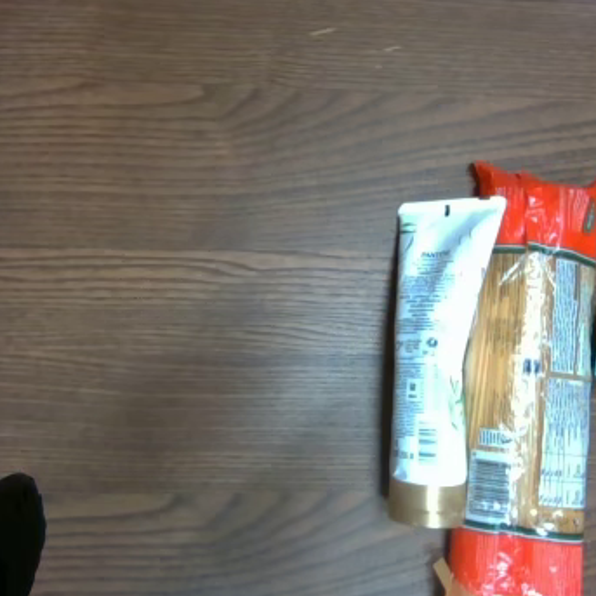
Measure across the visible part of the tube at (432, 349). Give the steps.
Physical size: about 20.8 cm
Edge pixels: (409, 523), (452, 201)
Size in pixels = sqrt((452 - 409)^2 + (523 - 201)^2) = 325 px
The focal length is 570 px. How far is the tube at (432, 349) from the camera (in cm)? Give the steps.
Depth = focal length * physical size / size in pixels = 570 * 20.8 / 325 = 36.5 cm
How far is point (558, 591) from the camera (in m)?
0.34
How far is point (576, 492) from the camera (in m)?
0.36
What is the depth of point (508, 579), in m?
0.35
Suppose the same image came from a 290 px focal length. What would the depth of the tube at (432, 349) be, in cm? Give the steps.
Depth = focal length * physical size / size in pixels = 290 * 20.8 / 325 = 18.6 cm
